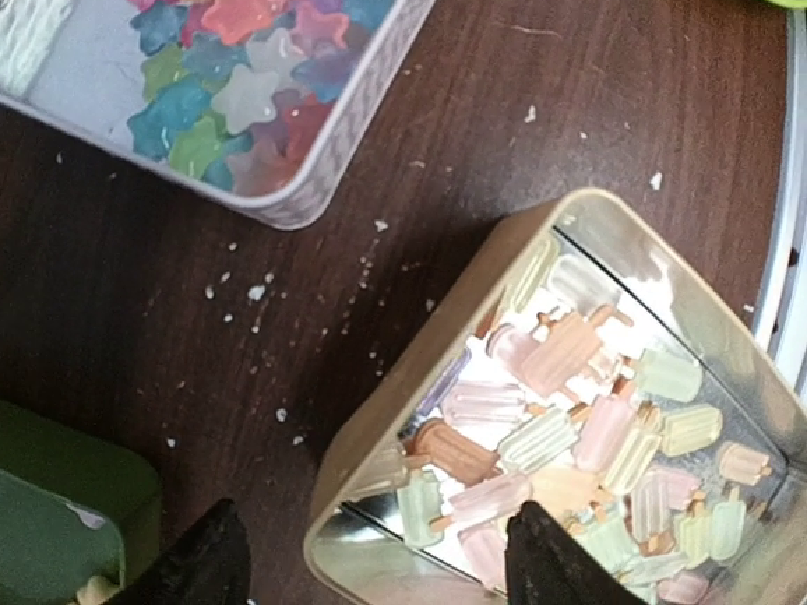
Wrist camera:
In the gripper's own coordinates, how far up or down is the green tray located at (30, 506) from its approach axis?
down by 5 centimetres

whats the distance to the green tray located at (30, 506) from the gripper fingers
roughly 15 centimetres

